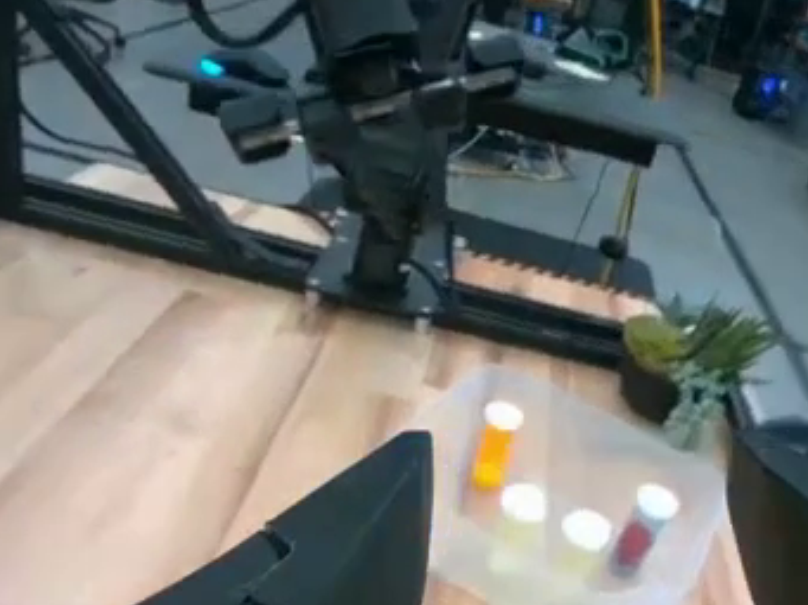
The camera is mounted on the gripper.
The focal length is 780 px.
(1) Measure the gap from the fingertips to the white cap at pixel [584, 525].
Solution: About 377 millimetres
